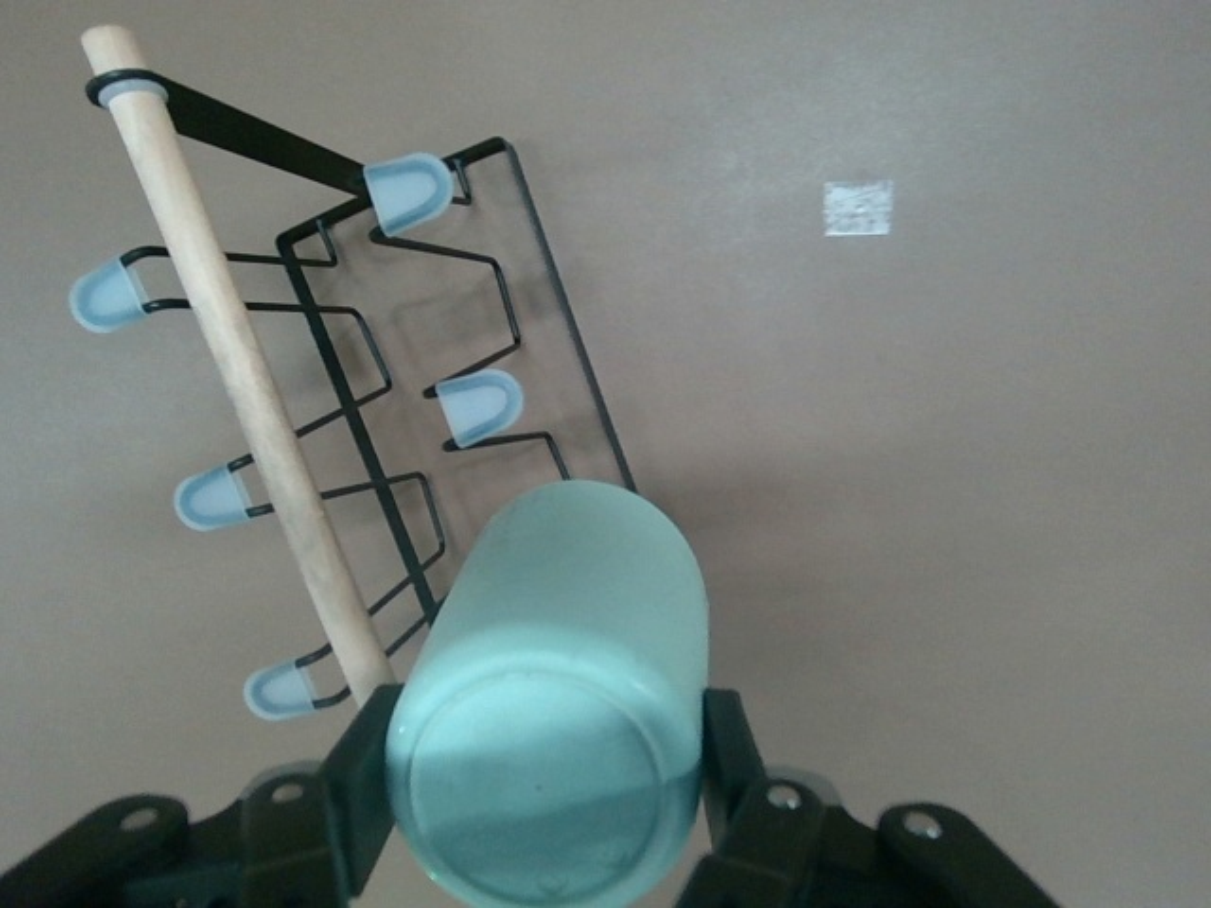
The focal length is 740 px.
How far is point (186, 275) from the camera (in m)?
0.197
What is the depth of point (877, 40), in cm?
32.1
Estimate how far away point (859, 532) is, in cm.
36.3
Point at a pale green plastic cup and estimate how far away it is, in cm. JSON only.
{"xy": [544, 738], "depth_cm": 13.0}
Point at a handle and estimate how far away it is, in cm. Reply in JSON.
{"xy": [140, 114], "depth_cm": 19.4}
